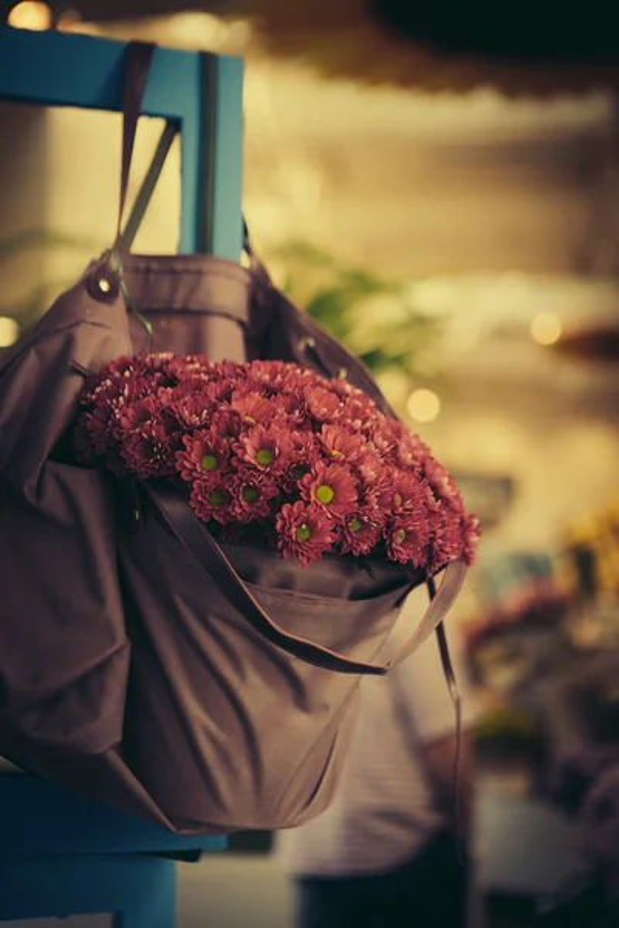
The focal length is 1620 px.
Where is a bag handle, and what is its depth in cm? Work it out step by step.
Position in the image: (257, 613)
Opposite edges: (146, 489), (415, 647)
Apparent span = √((415 - 146)² + (647 - 489)²) = 312 px
Real span ≈ 22.7 cm
Depth = focal length · real span / apparent span = 1620 · 22.7 / 312 = 117.9 cm
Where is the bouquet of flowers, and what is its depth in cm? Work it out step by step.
Position in the image: (277, 457)
Opposite edges: (85, 392), (475, 528)
Apparent span = √((475 - 85)² + (528 - 392)²) = 413 px
Real span ≈ 31.2 cm
Depth = focal length · real span / apparent span = 1620 · 31.2 / 413 = 122.4 cm
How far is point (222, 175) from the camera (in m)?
1.520
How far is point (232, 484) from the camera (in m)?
1.195
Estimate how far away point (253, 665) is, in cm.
123.7
